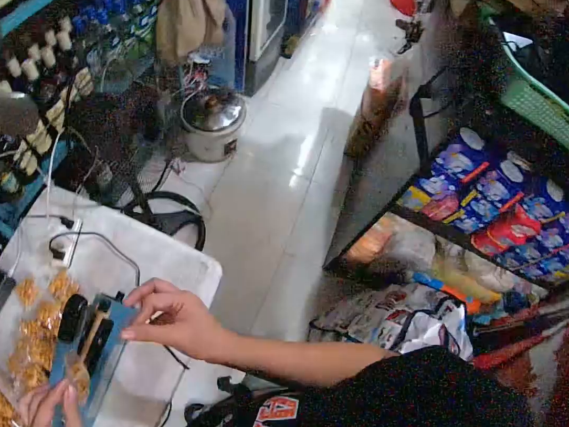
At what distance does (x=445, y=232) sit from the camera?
36.69 inches

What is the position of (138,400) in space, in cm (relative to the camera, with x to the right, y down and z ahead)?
(-24.0, 34.0, 45.9)

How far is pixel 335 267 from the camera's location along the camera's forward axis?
1336mm

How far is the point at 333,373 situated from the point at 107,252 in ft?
1.63

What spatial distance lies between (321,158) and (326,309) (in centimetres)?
80.1

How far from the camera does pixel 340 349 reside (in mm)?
318

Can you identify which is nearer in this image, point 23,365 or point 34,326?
point 23,365

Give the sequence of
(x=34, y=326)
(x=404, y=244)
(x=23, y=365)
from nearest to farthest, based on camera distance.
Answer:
(x=23, y=365), (x=34, y=326), (x=404, y=244)

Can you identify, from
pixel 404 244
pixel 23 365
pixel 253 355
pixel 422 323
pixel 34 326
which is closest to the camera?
pixel 253 355

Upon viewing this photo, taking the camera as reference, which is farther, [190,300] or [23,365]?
[23,365]

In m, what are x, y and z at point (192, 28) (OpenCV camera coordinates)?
(-0.337, -0.734, 1.088)

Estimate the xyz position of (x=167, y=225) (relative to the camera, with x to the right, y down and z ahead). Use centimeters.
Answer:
(-49.0, 5.5, 130.2)

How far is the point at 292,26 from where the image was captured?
1757 mm

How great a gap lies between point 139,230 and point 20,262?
0.928 ft

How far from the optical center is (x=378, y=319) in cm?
82.0

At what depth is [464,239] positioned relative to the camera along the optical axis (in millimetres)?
916

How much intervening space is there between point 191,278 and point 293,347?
32.4 cm

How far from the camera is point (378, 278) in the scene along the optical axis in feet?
3.73

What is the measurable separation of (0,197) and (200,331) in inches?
31.35

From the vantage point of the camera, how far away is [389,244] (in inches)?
43.41

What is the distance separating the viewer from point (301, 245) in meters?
1.48

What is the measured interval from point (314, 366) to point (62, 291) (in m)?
0.49

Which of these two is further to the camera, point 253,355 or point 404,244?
point 404,244
